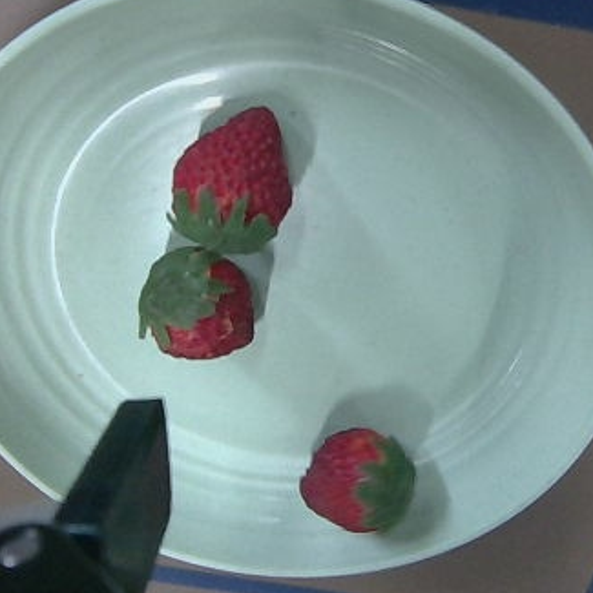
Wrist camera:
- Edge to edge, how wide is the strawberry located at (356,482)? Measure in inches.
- Approximately 1.3 inches.
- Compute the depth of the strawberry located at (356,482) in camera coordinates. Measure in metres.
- About 0.258 metres.
